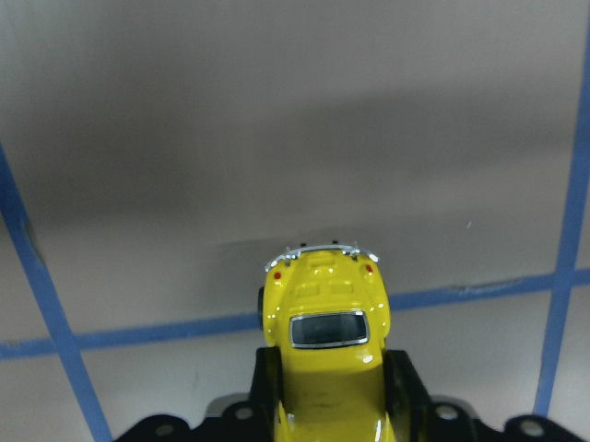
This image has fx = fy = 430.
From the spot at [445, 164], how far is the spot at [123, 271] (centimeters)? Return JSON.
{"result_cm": 14.8}

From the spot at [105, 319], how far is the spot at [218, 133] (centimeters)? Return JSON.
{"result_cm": 10.6}

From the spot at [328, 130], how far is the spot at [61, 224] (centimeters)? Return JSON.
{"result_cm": 11.8}

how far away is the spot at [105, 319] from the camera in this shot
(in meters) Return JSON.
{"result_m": 0.201}

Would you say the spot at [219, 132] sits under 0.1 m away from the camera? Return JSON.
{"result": false}

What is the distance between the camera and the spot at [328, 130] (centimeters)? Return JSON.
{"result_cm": 17.0}

